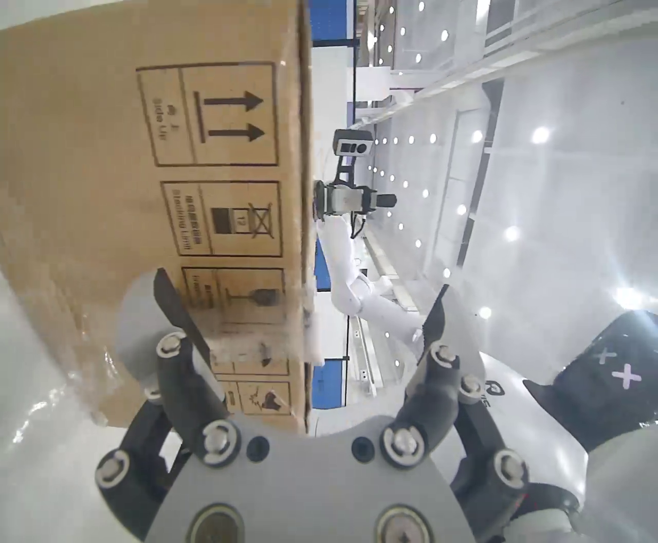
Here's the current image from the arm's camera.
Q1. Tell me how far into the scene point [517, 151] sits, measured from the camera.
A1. The depth is 12.5 feet.

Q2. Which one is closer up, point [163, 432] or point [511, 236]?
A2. Point [163, 432], by the look of it.

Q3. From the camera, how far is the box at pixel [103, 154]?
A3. The box at pixel [103, 154] sits about 0.3 feet away.

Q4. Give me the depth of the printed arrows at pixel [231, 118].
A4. 0.3 feet.

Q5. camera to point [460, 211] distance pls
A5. Its depth is about 17.2 feet.

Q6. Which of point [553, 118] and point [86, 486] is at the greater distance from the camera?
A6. Point [553, 118], by depth.

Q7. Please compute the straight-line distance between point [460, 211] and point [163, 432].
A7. They're about 20.5 feet apart.

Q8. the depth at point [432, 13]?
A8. It's roughly 14.6 feet from the lens.

